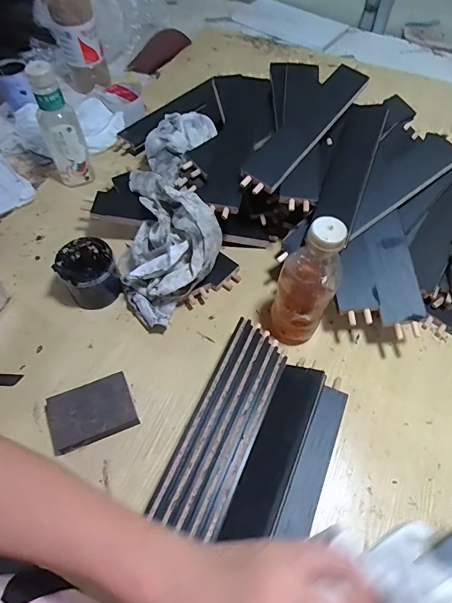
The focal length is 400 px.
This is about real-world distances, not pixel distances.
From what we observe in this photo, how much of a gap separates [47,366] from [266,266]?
353 mm

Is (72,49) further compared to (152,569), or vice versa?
(72,49)

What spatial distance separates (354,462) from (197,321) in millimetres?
278

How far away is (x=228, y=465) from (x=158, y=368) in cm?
17.1

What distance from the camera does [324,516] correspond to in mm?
449

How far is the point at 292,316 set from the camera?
526 mm

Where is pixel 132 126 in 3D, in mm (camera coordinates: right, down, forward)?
(-180, -337, 771)

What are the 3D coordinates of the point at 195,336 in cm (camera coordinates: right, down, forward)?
(-4.4, 5.0, 57.9)

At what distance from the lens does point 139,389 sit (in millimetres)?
534

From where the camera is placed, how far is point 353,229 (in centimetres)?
55.2

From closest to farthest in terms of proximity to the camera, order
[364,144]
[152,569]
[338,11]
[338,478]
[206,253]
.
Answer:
[152,569]
[338,478]
[206,253]
[364,144]
[338,11]

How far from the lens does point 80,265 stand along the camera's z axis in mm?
597

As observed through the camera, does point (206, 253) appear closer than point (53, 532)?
No

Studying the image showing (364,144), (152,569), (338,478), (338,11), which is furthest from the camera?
(338,11)

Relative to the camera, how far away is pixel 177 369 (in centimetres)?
55.2

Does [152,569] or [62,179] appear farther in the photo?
[62,179]

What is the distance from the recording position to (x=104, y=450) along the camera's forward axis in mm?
495

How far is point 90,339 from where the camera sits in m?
0.561

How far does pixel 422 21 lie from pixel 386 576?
127.3 centimetres

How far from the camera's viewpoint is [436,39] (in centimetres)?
105.7

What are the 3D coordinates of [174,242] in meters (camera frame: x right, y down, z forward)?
(-0.071, -0.082, 0.552)

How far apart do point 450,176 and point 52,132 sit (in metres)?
0.601

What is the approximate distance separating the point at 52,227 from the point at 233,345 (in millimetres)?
377
